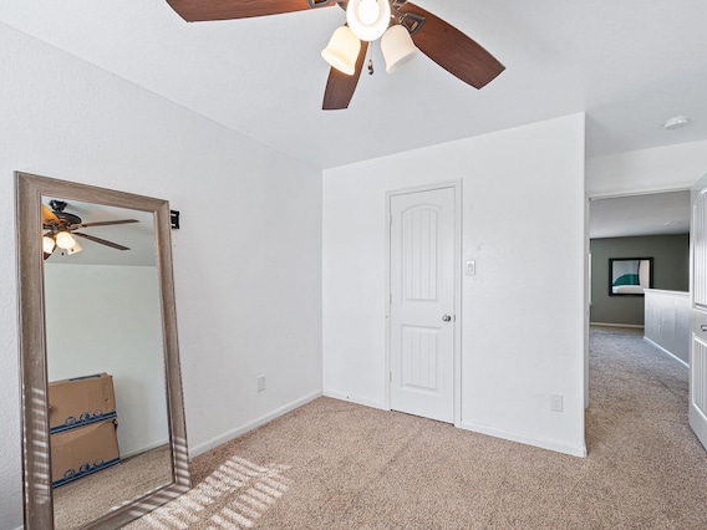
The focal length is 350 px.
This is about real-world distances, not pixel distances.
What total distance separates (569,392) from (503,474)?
763 mm

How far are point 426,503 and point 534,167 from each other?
238 cm

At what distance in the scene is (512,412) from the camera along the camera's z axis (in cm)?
264

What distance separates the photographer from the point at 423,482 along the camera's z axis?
83.9 inches

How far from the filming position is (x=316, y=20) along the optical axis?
1.56 meters

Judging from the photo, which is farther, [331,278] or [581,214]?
[331,278]

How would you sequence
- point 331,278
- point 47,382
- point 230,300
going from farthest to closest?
1. point 331,278
2. point 230,300
3. point 47,382

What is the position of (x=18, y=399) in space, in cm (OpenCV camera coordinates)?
(-158, 64, 170)

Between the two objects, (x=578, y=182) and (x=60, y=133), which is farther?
(x=578, y=182)

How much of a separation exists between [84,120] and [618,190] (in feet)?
13.5

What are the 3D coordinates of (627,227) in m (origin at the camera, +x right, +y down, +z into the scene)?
(5.71, -0.79, 6.99)

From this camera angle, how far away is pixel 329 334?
368 cm

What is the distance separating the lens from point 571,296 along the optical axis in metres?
2.42

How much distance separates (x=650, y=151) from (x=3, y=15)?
4.46 m

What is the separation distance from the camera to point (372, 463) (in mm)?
2358

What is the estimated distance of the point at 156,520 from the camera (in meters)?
1.87

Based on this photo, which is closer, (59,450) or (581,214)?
(59,450)

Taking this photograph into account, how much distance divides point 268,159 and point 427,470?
272 centimetres

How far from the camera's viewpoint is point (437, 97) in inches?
87.3

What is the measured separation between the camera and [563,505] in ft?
6.15

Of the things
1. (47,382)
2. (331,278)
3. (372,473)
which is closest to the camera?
(47,382)

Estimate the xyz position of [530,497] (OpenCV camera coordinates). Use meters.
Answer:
(1.02, 1.34, 1.96)

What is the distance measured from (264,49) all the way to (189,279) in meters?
1.55
